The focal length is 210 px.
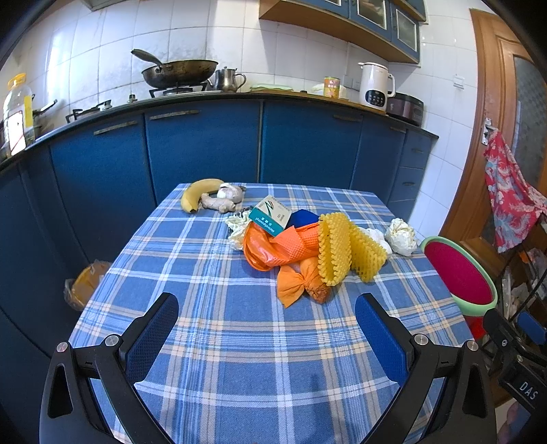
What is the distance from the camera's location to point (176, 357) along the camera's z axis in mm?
172

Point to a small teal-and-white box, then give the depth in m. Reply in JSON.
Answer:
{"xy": [270, 215], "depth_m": 0.280}

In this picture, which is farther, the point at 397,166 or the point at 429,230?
the point at 429,230

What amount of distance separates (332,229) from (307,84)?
1254mm

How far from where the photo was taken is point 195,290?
0.249 metres

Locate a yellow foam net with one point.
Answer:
[337, 251]

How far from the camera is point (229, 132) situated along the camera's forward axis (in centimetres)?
61.9

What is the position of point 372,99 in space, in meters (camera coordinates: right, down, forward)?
(0.547, -0.709, 0.851)

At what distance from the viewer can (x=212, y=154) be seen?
2.105ft

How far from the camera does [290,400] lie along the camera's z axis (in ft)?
0.479

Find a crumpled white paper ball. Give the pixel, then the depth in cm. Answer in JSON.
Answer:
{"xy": [400, 232], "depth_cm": 31.8}

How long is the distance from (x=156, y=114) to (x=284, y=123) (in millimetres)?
432

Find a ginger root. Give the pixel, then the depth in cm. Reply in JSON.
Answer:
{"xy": [219, 204], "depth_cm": 40.4}

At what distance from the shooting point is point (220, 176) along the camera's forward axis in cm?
69.5

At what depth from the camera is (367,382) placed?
0.156 metres

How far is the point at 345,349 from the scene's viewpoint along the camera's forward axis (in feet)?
0.625

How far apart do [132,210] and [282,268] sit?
626 millimetres

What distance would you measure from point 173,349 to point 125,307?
0.090 meters

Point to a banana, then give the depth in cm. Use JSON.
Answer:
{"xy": [197, 195], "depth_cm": 42.2}

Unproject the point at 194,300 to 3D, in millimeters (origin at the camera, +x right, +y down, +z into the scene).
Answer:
(-90, 81, 236)

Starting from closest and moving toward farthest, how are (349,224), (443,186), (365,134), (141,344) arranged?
1. (141,344)
2. (349,224)
3. (365,134)
4. (443,186)

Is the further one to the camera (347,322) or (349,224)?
(349,224)

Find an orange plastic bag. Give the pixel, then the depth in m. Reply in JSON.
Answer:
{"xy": [274, 248], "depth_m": 0.271}
